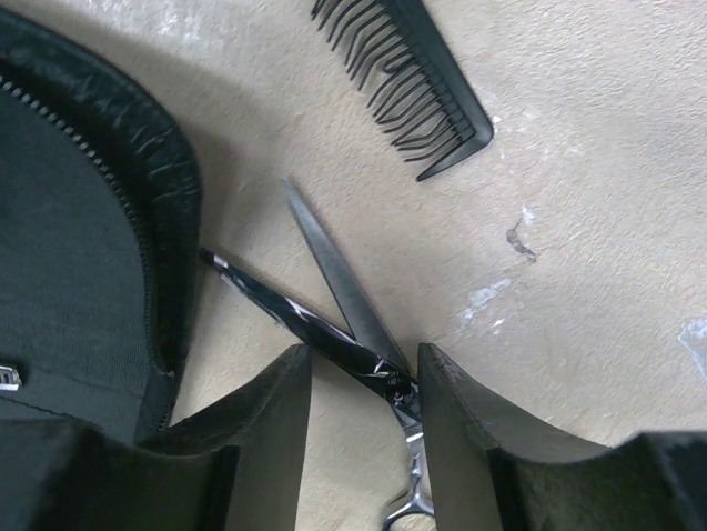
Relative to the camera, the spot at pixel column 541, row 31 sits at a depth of 11.9 cm.
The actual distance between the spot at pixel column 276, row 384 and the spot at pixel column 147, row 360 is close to 6.3 cm.
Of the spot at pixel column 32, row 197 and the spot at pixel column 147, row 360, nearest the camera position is the spot at pixel column 32, row 197.
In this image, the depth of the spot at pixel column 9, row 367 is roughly 14.7 cm.
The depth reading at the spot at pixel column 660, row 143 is 12.8 cm.
